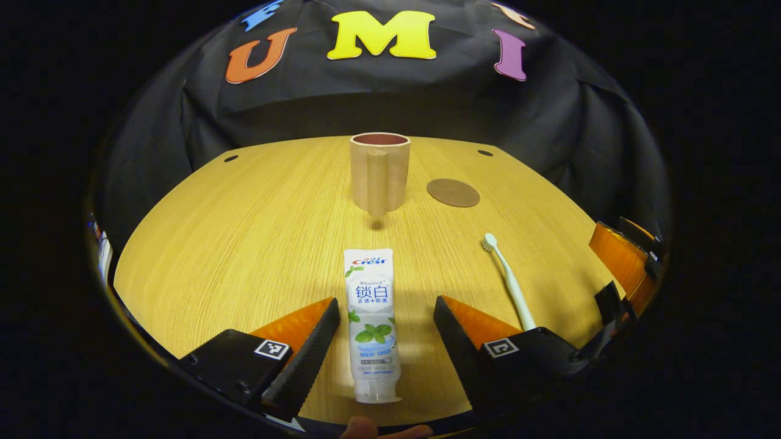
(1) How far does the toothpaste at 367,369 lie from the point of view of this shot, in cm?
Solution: Approx. 9.9 cm
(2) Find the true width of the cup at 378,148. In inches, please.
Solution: Approx. 2.7 in
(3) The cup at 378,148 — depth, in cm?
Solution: Approx. 20.0 cm
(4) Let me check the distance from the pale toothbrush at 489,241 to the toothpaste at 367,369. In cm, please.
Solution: Approx. 19.3 cm
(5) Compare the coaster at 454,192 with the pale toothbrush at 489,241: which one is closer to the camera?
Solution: The pale toothbrush
